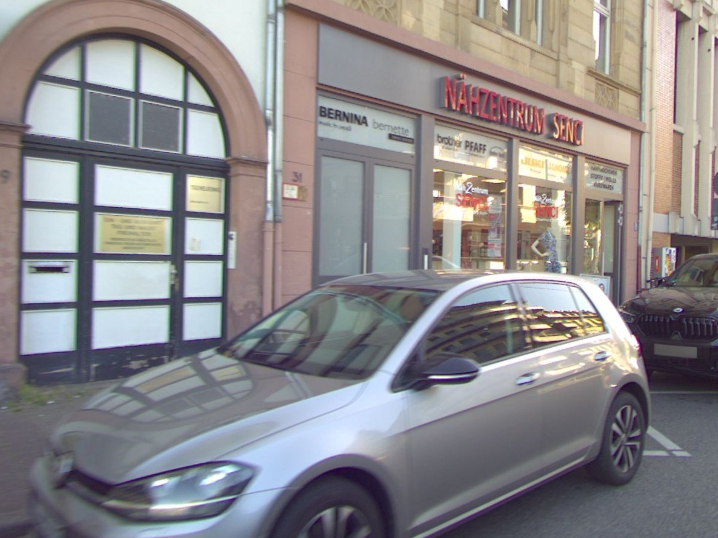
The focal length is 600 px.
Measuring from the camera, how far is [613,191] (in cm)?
1359

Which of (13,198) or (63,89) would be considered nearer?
(13,198)

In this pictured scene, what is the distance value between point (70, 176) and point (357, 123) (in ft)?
13.4

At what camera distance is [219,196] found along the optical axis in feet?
23.7

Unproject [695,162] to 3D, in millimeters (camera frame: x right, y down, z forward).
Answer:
(9295, -2848, 16571)

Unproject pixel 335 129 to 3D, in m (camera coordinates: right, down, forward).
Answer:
(-0.34, -1.90, 8.41)

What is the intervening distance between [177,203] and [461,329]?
142 inches

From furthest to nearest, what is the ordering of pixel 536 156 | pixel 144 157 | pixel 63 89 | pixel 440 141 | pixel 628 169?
1. pixel 628 169
2. pixel 536 156
3. pixel 440 141
4. pixel 144 157
5. pixel 63 89

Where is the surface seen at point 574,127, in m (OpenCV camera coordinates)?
(4.30, -2.73, 11.94)

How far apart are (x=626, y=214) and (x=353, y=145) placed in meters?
9.46

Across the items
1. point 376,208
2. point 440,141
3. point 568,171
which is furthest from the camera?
point 568,171

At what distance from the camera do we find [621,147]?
13450mm

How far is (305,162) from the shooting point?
775cm

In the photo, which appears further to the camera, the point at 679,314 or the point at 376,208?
the point at 376,208

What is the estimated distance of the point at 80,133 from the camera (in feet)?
20.1

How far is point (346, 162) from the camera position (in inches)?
328

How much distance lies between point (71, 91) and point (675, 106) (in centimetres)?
1486

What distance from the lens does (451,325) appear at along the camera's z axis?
5.12 meters

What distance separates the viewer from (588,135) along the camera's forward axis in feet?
41.3

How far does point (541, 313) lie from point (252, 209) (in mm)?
4482

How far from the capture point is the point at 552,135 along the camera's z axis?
38.1 feet

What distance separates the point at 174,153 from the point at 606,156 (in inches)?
395

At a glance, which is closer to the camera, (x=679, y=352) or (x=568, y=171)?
(x=679, y=352)
